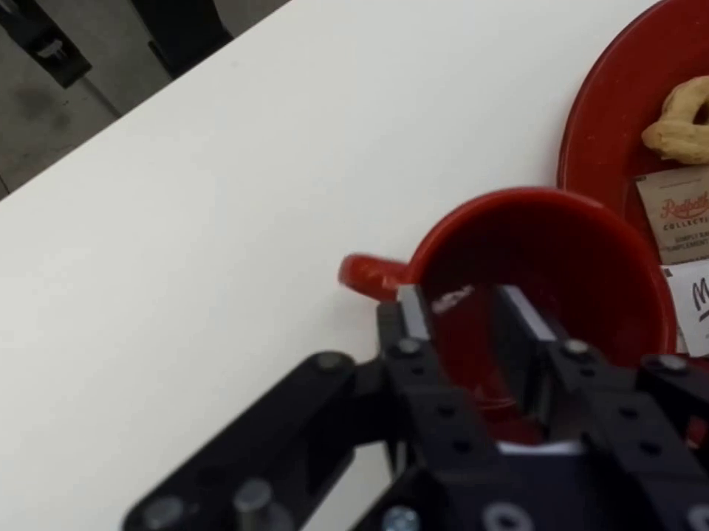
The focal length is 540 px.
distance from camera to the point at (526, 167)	276 millimeters
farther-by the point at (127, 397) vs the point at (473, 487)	178 millimeters
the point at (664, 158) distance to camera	259 millimeters
